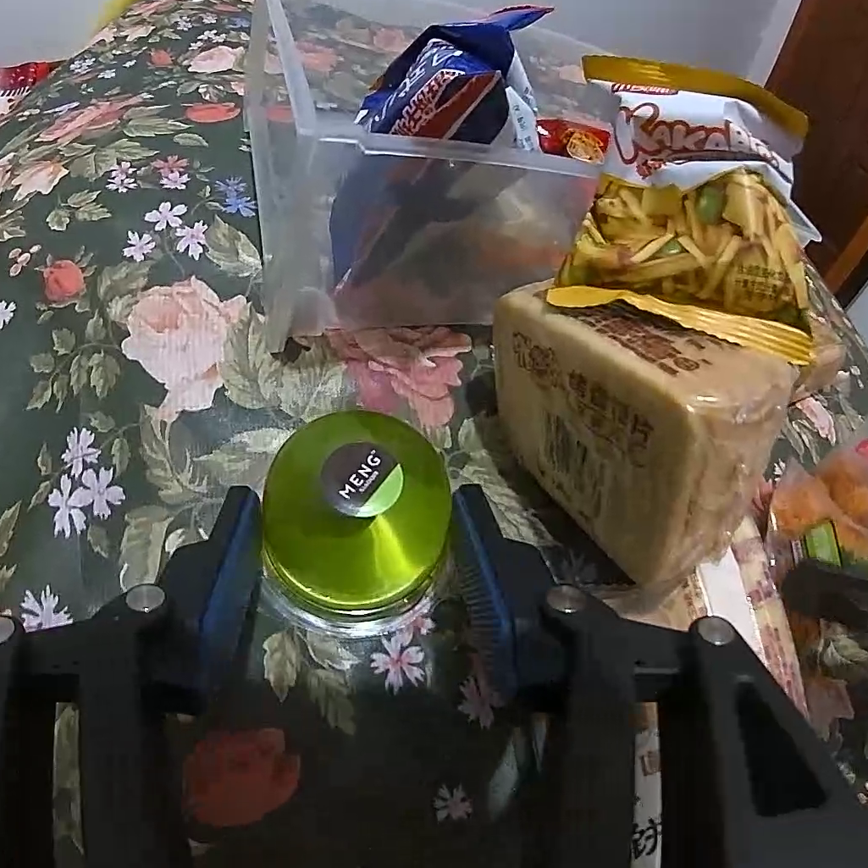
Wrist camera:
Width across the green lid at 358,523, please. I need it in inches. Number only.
1.6

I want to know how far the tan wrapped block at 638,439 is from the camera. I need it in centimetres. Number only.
9.2

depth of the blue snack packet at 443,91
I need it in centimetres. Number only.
10.9

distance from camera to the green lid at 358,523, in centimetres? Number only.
9.9

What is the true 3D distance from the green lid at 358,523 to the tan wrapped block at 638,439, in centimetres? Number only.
5.8

